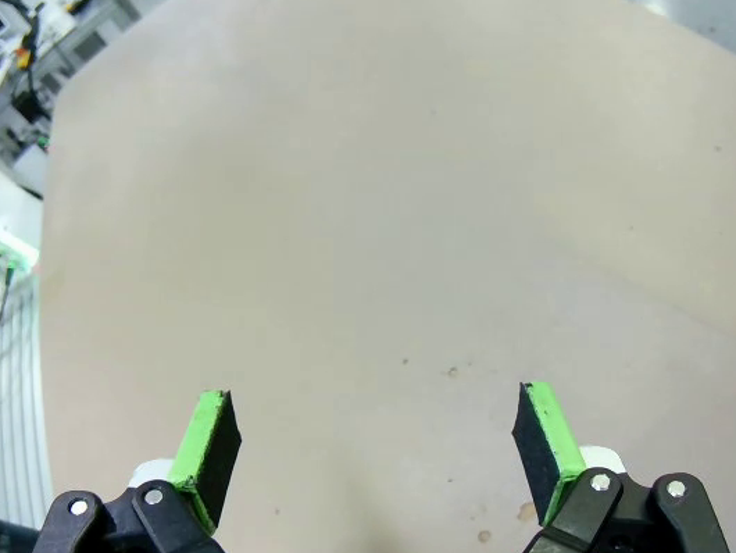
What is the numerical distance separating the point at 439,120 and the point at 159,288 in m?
0.246

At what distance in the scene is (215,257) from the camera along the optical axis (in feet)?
1.182

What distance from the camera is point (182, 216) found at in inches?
15.88

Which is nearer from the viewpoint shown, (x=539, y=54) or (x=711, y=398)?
(x=711, y=398)

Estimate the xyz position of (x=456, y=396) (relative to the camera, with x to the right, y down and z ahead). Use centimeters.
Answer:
(4.4, 5.9, 24.3)

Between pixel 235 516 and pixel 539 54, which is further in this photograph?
pixel 539 54

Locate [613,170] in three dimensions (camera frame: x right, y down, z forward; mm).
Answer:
(146, -63, 273)

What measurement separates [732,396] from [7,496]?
0.766 meters

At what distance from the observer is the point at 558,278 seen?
253 mm

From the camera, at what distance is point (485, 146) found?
319 mm

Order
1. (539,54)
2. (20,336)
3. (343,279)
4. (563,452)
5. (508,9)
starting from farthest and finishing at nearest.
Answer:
(20,336) → (508,9) → (539,54) → (343,279) → (563,452)

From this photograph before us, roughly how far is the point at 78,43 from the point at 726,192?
7.385 feet

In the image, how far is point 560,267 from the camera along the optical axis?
257 mm

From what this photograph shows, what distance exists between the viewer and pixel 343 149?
1.209ft

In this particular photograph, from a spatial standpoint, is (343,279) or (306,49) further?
(306,49)

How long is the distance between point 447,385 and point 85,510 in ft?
0.627

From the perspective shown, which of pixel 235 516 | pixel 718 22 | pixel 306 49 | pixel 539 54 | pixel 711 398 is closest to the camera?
pixel 711 398

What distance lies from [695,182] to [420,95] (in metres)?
0.211

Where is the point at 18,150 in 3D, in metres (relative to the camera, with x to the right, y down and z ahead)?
(-1.662, -0.598, 1.955)

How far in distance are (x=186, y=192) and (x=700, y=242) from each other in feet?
1.281

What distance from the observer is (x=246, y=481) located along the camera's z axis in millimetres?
259

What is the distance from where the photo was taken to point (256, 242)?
352mm

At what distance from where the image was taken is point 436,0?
43.9cm
